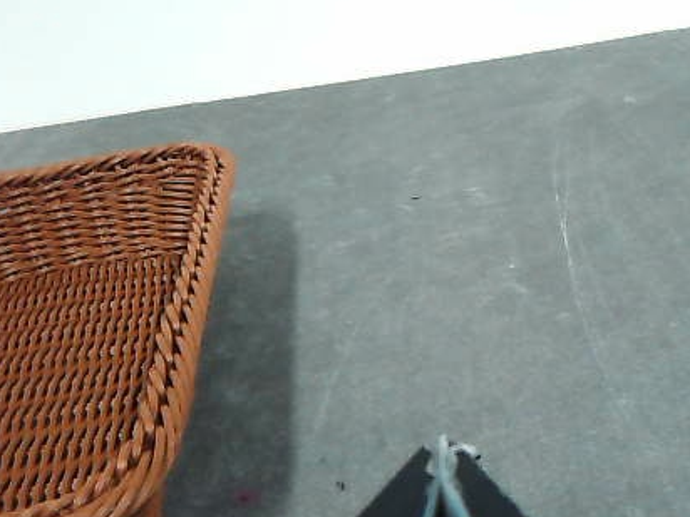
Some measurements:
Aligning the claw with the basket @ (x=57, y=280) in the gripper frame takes 21 centimeters to the left and 6 centimeters down.
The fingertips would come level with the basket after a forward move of 28 centimeters.
